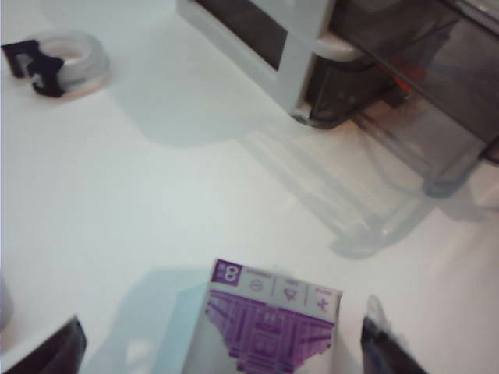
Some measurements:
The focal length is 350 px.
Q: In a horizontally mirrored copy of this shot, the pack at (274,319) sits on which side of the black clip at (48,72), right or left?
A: left
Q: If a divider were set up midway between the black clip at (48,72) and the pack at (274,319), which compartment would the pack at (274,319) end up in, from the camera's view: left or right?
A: right
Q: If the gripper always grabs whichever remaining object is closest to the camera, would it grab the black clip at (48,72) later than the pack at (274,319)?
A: yes
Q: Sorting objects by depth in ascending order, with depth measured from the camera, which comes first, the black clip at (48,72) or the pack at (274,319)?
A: the pack
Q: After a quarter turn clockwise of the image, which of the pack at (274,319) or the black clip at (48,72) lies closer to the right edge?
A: the black clip
